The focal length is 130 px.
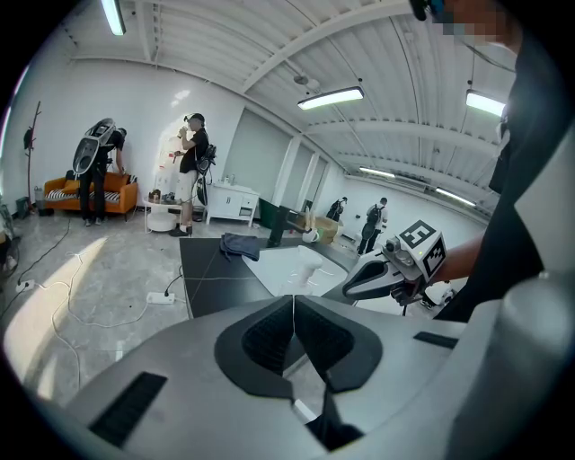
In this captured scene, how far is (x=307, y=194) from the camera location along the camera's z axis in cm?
461.9

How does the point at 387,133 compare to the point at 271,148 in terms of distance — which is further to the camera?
the point at 271,148

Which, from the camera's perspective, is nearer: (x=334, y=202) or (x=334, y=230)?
(x=334, y=230)

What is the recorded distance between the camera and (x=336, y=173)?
4.700 m

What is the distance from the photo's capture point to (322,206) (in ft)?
16.042

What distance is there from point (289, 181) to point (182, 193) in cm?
298.3

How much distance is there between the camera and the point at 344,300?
0.379 metres

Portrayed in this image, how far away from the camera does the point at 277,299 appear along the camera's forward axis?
0.315 feet

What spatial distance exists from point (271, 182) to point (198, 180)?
88.56 inches

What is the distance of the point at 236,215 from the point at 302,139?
110.56 inches

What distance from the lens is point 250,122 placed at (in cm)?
261.2

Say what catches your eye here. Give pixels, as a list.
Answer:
- bottle (306, 268)

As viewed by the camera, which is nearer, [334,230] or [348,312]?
[348,312]

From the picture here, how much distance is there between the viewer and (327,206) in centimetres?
501.7

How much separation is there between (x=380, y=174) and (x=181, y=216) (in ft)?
17.300

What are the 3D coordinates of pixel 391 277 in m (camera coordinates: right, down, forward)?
(0.166, 0.078, 0.184)

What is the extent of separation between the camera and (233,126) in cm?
233.6

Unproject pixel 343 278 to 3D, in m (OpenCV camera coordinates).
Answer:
(0.230, 0.208, 0.537)
